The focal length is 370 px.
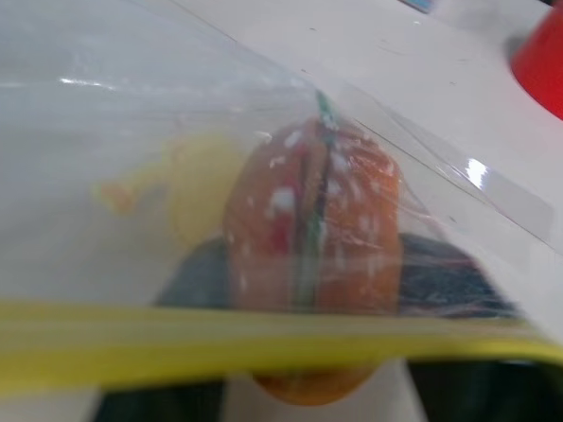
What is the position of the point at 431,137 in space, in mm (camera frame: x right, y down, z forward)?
(80, -39, 199)

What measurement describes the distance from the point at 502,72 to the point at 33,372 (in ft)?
1.11

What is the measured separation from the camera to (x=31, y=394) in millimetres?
97

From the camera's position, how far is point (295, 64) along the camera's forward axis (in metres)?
0.20

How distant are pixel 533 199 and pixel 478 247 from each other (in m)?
0.06

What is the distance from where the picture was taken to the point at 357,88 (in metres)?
0.21

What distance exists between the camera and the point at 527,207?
0.18m

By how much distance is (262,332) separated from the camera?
3.71 inches

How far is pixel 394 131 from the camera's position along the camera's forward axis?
0.19 m

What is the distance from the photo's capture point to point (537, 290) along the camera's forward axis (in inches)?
5.83

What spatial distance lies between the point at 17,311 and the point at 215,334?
0.249 ft

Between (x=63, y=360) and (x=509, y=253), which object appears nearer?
(x=63, y=360)

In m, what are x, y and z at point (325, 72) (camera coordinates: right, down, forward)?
(0.024, -0.078, 0.209)

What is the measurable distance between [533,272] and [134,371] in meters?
0.15

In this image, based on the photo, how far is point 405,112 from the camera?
20.8cm

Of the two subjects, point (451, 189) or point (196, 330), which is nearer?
point (196, 330)

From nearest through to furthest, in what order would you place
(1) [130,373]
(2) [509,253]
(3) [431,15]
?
(1) [130,373], (2) [509,253], (3) [431,15]

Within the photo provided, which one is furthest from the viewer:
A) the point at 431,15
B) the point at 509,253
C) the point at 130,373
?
the point at 431,15

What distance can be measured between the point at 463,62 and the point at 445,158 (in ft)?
0.43

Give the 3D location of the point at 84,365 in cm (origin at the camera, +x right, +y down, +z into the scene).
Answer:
(-4.5, 3.6, 8.5)

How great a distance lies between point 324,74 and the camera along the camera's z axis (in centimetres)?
20.7

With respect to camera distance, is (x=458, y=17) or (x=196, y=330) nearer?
(x=196, y=330)

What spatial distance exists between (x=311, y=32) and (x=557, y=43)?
17.6 cm
